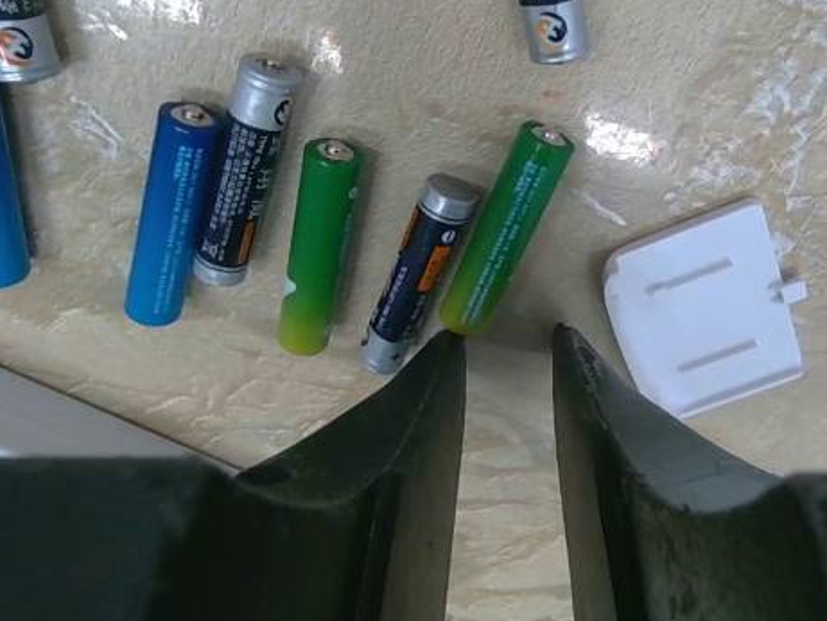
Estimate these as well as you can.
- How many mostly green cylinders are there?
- There are two mostly green cylinders.
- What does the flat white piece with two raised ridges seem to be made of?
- Plastic
- Sighting down the gripper, is the green battery at (504,228) within 2 cm of that line?
- nope
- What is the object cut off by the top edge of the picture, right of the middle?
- A battery
- Do I correct left or right to get aligned with the small white battery cover at (704,306)?
- right
